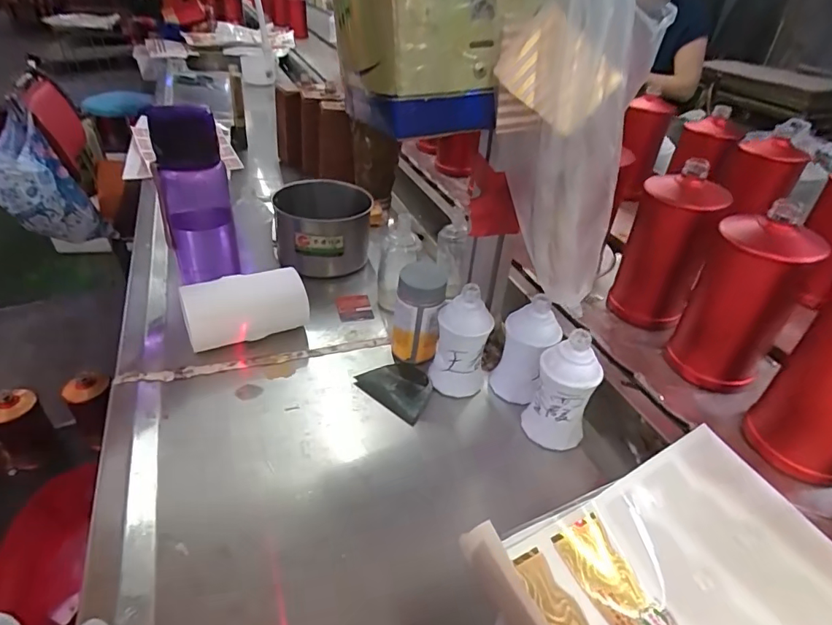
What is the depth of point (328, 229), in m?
0.659
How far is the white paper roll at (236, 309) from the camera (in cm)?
56.0
